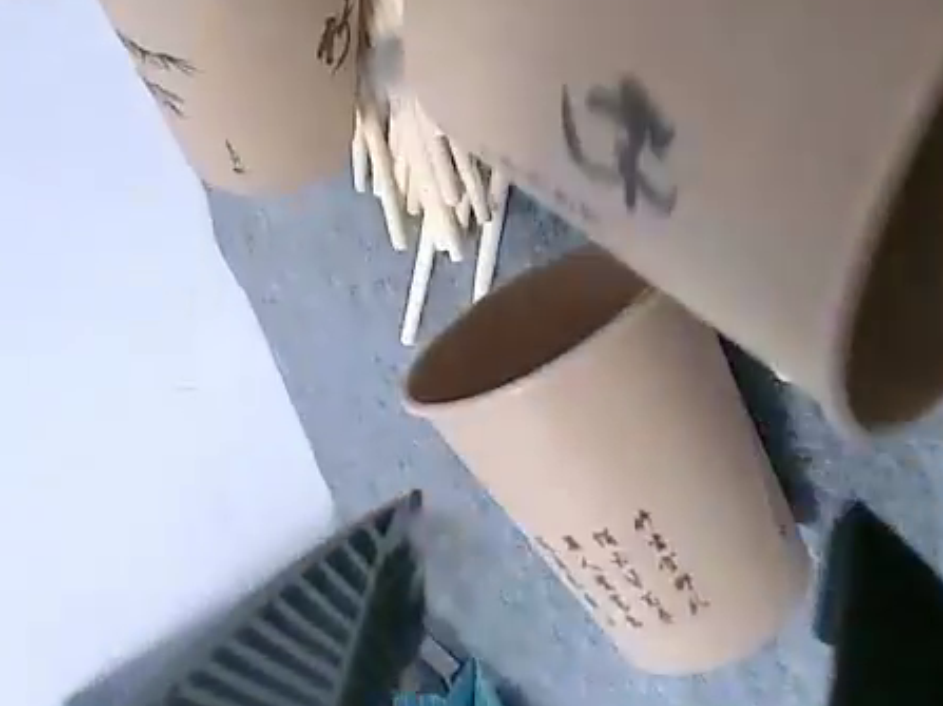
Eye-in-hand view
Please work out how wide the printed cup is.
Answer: 6 cm.
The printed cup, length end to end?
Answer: 11 cm.
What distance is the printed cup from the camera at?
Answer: 20 cm.
